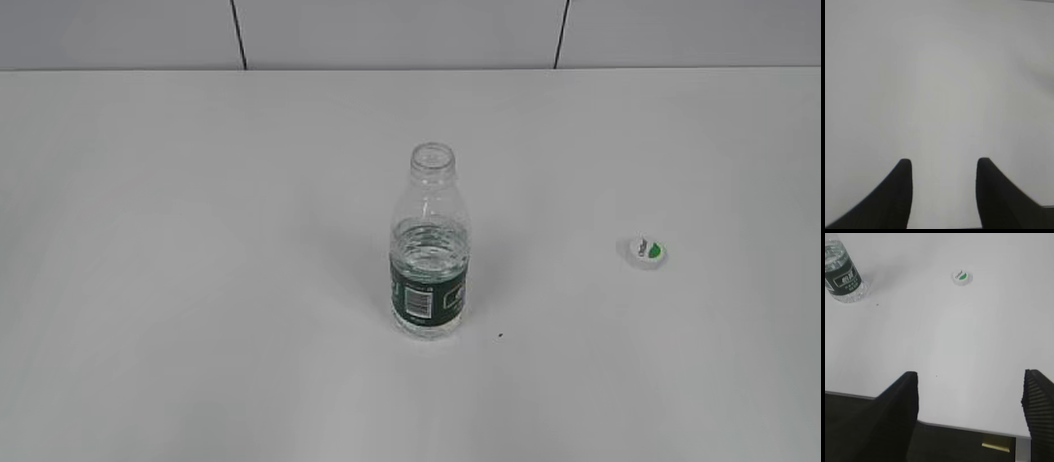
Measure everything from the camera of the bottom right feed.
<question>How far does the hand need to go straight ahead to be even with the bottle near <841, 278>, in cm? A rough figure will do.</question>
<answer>Around 27 cm to go.</answer>
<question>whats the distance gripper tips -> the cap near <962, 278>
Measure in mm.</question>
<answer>The gap is 313 mm.</answer>
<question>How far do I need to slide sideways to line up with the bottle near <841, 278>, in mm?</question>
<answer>191 mm left or so.</answer>
